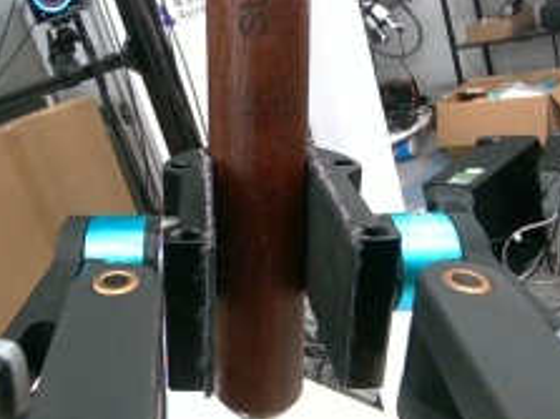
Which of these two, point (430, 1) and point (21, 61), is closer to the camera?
point (21, 61)

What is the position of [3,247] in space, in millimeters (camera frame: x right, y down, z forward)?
(-1049, 146, 1960)

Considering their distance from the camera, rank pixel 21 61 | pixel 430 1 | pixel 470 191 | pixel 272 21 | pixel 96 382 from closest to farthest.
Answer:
pixel 96 382 → pixel 272 21 → pixel 470 191 → pixel 21 61 → pixel 430 1

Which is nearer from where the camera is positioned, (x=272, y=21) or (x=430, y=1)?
(x=272, y=21)

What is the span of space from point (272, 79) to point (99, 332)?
0.172 feet

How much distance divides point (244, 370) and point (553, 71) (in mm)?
2955

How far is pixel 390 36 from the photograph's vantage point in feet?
10.620

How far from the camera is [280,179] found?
0.098 meters

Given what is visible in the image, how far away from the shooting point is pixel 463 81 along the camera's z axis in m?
3.180

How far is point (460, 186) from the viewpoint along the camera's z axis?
1.646 meters

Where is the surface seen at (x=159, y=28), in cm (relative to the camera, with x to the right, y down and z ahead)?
(-33.3, -50.0, 145.0)

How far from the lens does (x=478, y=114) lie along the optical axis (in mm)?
2579

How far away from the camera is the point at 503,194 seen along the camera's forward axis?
1.701 meters

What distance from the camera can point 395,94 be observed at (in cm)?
334.8

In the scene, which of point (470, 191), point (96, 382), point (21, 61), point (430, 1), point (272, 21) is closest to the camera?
point (96, 382)

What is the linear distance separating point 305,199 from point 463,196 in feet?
5.304

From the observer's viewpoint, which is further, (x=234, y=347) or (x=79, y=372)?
(x=234, y=347)

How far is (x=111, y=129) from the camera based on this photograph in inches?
89.01

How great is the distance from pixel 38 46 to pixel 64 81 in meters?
1.156

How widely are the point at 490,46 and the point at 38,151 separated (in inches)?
95.75

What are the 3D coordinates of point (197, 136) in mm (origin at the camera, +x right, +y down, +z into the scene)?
(-237, -207, 1524)

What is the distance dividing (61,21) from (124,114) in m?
1.030

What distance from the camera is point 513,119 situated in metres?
2.473
